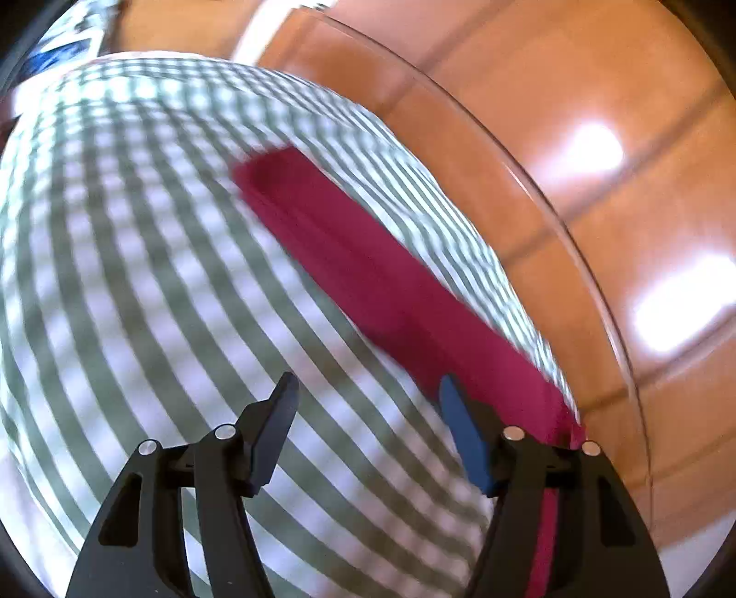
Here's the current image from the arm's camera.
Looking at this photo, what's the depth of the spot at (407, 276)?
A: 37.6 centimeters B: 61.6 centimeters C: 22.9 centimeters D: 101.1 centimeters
C
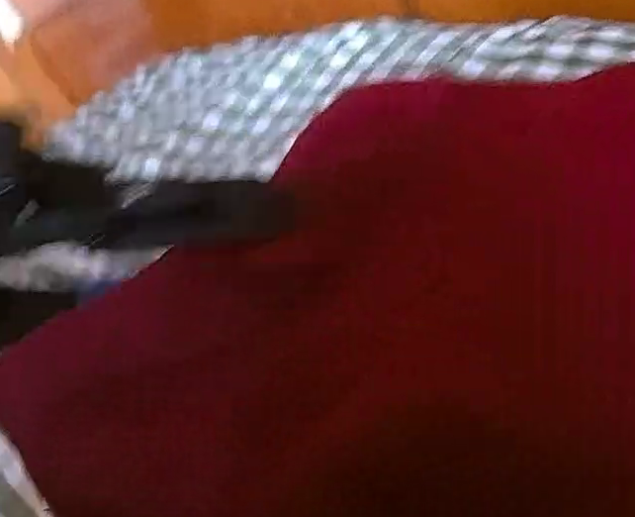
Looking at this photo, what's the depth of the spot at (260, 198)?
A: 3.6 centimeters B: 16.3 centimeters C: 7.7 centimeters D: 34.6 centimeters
B
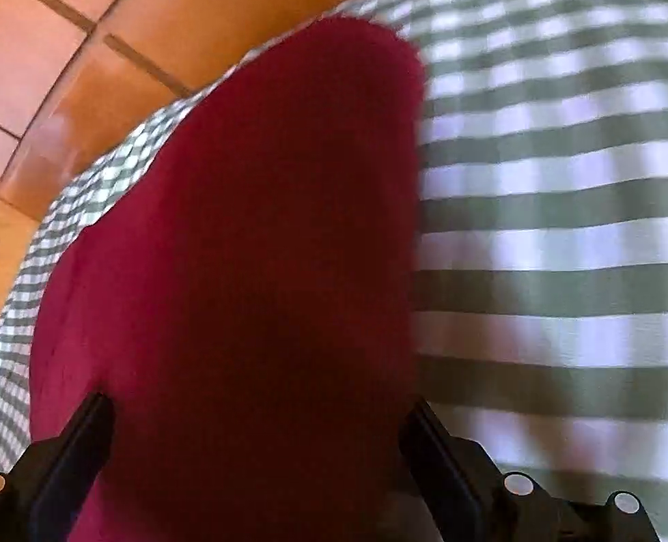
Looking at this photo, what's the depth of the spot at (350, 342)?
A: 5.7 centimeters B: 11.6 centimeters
B
